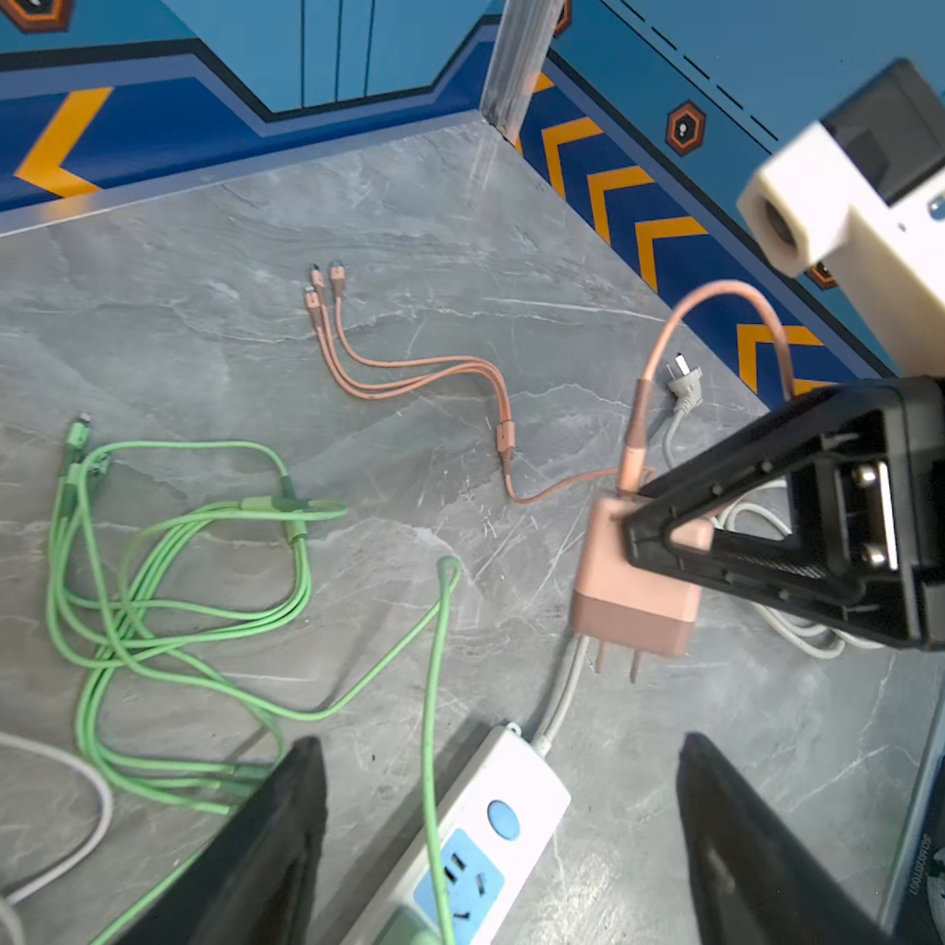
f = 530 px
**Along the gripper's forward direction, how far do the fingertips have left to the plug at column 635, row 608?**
8 centimeters

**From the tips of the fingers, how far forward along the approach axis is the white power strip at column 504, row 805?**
11 centimeters

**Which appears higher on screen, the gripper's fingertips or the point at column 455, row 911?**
the gripper's fingertips

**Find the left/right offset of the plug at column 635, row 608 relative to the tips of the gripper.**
right: 5 centimeters

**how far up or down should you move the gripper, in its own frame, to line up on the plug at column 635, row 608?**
down: 3 centimeters

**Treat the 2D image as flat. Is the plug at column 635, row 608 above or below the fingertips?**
above

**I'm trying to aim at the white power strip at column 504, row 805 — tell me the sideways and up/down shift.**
right: 0 centimeters and down: 19 centimeters

